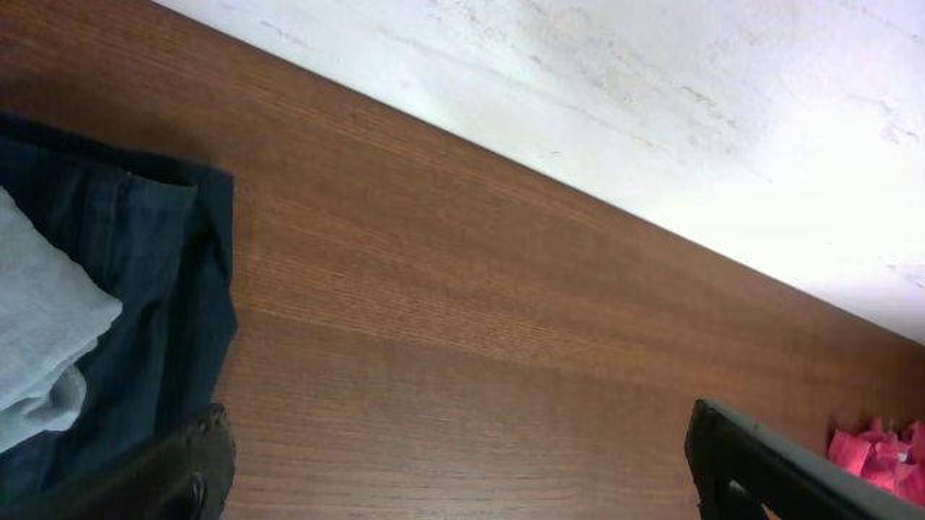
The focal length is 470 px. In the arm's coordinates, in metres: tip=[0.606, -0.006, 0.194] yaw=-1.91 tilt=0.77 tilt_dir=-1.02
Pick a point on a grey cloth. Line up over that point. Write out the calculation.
Grey cloth: pixel (59, 311)
Where the gripper would land: (279, 353)
Offset right in the image ~ -0.086 m
Offset up in the image ~ 0.023 m
Image right, in the arm's axes = (cos(yaw), sin(yaw)) = (cos(-1.91), sin(-1.91)) = (-0.333, -0.943)
Image up, in the arm's axes = (-sin(yaw), cos(yaw)) = (0.943, -0.333)
Move = offset right * image right + offset up * image up = -0.086 * (-0.333, -0.943) + 0.023 * (0.943, -0.333) = (0.050, 0.073) m
New position = tip + move = (0.606, -0.006) + (0.050, 0.073) = (0.656, 0.067) m
Length of the move = sqrt(0.050**2 + 0.073**2) = 0.088 m
Already lined up (within 0.02 m)? 0.088 >= 0.02, so no
